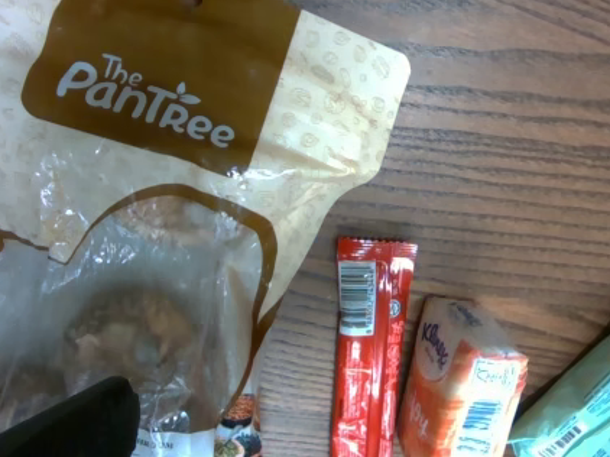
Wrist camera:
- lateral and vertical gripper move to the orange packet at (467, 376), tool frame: Right: 3.4 cm, down: 4.8 cm.
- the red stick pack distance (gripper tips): 10.3 cm.
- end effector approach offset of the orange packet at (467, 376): 6.0 cm.
